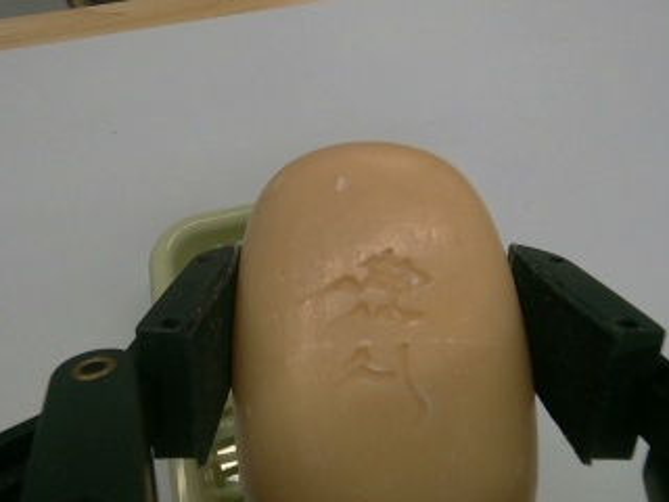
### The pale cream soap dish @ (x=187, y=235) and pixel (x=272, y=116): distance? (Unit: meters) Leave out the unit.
0.106

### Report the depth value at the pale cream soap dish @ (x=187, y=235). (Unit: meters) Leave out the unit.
0.165

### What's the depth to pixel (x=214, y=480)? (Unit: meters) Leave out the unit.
0.126

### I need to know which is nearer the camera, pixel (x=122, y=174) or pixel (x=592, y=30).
pixel (x=122, y=174)

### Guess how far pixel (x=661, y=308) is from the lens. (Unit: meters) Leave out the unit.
0.194

